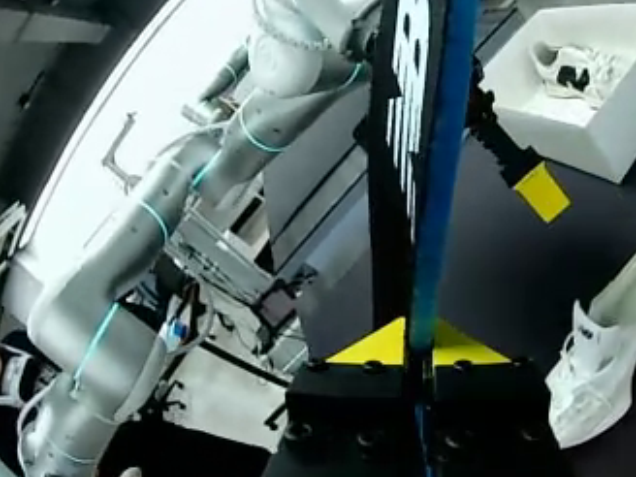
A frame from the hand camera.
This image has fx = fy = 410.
Between the point at (571, 132) and the point at (578, 421), which is nearer the lens?
=> That would be the point at (578, 421).
Between the point at (580, 18) and the point at (243, 289), which is nearer the lens?
=> That would be the point at (580, 18).
What's the camera's distance to the point at (121, 4)?
=> Roughly 3.79 m from the viewpoint.
Work out how far the point at (134, 16) is from the camera's viewpoint.
=> It's roughly 3.88 m from the lens.
Let me know whether the point at (210, 10) is farther from the camera than 2 m.
=> yes
Kindly provide the distance between the point at (571, 132) and the point at (580, 18).
=> Looks like 0.34 m.
